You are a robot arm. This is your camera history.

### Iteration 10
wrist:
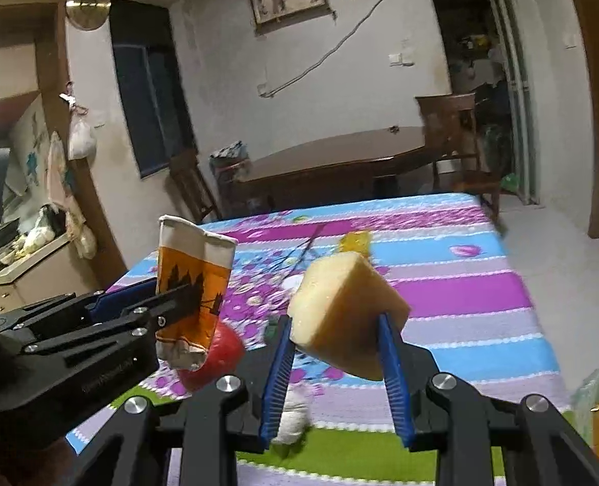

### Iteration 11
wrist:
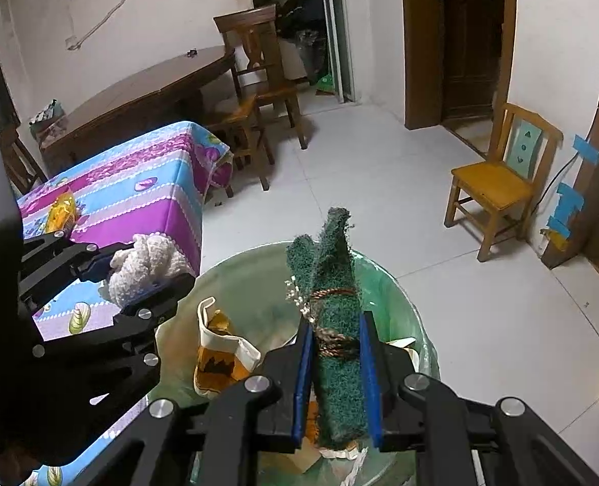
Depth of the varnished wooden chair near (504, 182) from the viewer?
about 0.92 m

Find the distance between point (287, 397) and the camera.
about 0.08 m

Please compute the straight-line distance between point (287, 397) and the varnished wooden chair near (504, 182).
about 1.14 m

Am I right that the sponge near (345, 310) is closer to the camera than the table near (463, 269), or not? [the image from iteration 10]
yes

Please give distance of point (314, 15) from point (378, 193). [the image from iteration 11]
about 1.83 m

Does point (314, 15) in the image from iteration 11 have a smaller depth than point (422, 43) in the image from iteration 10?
no

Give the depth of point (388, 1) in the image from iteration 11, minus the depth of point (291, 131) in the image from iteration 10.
-0.82 m

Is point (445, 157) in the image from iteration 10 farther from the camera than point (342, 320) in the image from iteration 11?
yes

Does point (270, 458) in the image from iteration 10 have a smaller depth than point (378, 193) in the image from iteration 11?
yes

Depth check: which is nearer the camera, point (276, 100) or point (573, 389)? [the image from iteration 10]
point (573, 389)

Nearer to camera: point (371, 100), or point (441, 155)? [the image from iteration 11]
point (441, 155)

